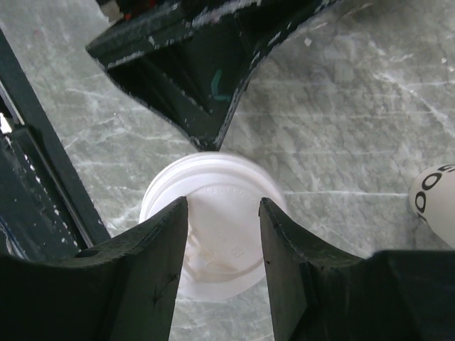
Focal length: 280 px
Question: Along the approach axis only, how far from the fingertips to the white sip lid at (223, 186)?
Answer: Roughly 0.8 cm.

